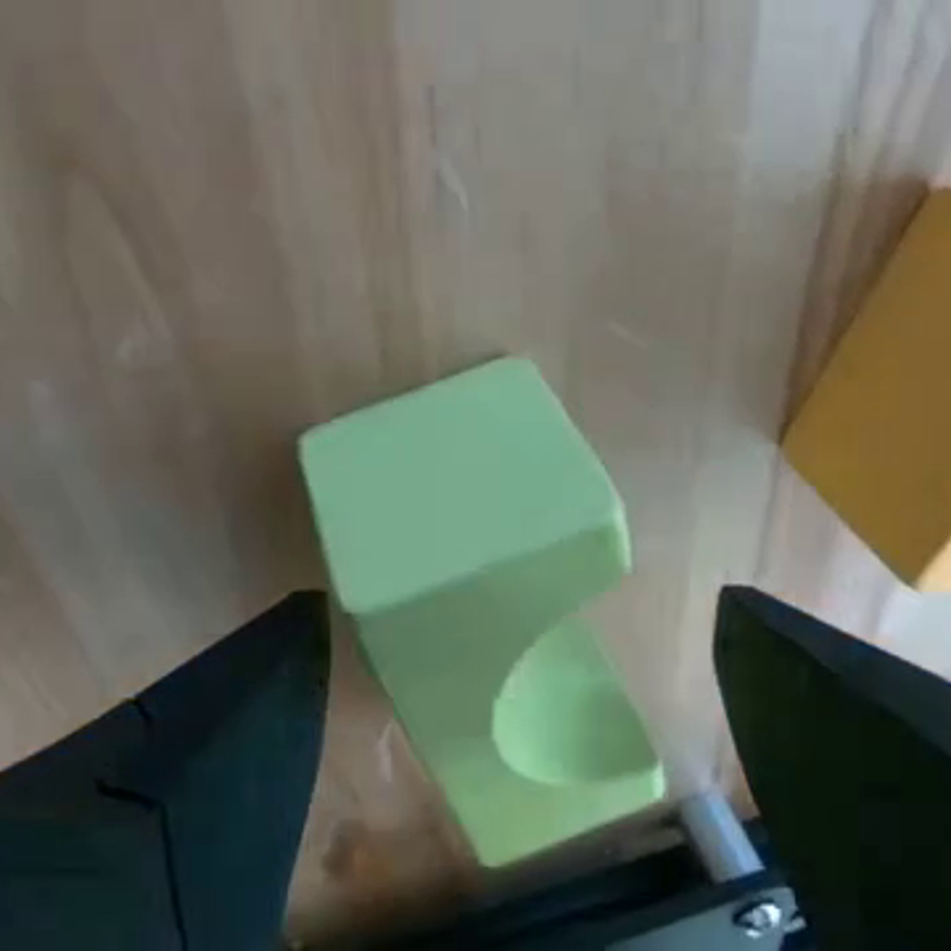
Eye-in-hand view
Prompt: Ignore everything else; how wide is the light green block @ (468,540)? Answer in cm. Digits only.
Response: 2.7

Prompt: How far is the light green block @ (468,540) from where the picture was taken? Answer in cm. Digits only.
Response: 8.2

